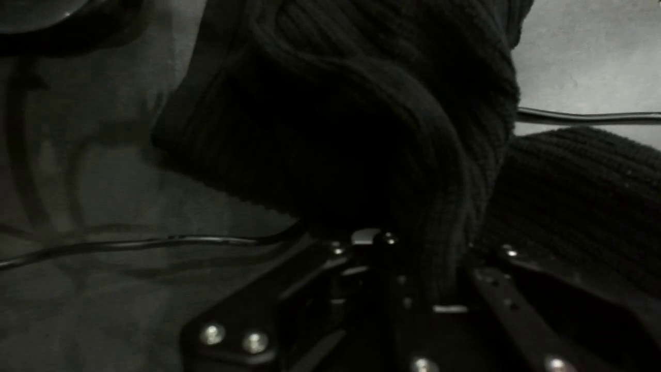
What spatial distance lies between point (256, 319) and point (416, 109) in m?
0.088

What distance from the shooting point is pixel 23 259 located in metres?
0.209

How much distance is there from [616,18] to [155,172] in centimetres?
27.2

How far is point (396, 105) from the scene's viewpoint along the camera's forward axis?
0.137 metres

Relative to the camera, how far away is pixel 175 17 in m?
0.220

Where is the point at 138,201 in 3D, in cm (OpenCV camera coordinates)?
(-10.8, 0.9, 21.2)

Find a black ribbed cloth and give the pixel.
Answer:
[382, 103]

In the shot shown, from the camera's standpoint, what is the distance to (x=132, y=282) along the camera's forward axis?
0.682ft

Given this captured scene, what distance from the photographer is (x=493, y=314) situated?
0.281ft

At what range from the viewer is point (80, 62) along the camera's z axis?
219mm

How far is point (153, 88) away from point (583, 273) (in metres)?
0.220

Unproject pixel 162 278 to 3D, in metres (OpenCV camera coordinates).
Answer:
(-0.092, 0.050, 0.208)

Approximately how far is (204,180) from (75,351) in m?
0.115

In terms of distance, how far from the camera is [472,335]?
0.088 metres

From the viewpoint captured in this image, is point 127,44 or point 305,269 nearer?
point 305,269

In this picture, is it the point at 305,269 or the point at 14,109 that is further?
the point at 14,109

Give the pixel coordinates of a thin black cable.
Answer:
(181, 241)

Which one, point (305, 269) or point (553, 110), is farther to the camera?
point (553, 110)

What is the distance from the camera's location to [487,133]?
0.484 feet
